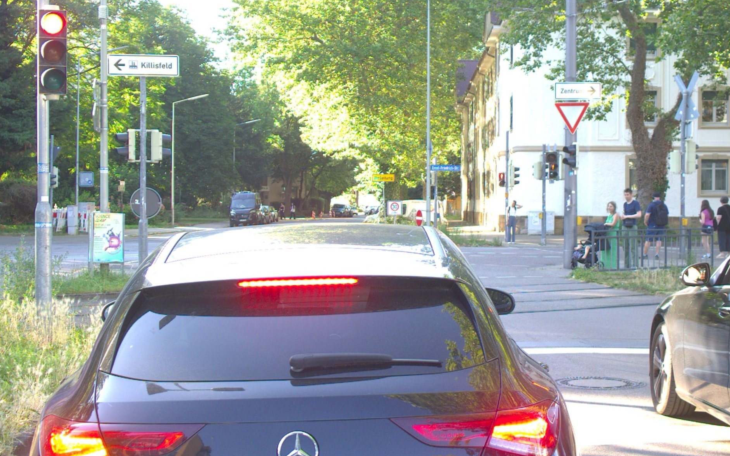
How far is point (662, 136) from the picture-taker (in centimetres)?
4661

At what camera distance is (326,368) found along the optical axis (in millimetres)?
3815

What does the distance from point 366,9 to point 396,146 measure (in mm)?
6499

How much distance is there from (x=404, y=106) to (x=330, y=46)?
6.02 meters

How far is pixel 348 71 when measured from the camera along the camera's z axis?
63.1 m

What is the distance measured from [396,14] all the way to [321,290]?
196 feet

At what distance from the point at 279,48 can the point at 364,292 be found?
6288 cm

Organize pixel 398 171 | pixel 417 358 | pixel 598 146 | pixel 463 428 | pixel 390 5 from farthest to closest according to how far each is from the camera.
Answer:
pixel 398 171, pixel 390 5, pixel 598 146, pixel 417 358, pixel 463 428

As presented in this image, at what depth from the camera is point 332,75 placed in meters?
62.7

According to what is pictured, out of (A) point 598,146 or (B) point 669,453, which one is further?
(A) point 598,146

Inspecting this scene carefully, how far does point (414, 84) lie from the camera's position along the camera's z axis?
61.6 m

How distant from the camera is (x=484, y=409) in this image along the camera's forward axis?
12.4 feet

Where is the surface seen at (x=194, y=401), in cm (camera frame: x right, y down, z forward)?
(-48, 49, 378)

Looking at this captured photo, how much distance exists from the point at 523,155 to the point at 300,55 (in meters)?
16.4

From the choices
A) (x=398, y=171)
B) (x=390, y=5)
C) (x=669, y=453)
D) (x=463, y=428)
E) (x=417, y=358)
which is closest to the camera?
(x=463, y=428)

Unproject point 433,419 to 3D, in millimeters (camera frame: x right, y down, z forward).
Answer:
(189, 525, 3674)

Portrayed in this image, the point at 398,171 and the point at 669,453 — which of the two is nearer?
the point at 669,453

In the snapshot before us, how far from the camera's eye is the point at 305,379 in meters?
3.75

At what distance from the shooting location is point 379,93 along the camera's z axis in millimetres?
65725

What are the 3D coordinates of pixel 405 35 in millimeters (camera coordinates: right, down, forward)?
(1923, -9052, 63056)

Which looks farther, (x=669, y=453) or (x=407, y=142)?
(x=407, y=142)

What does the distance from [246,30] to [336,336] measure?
6482 centimetres

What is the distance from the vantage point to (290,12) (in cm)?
6580
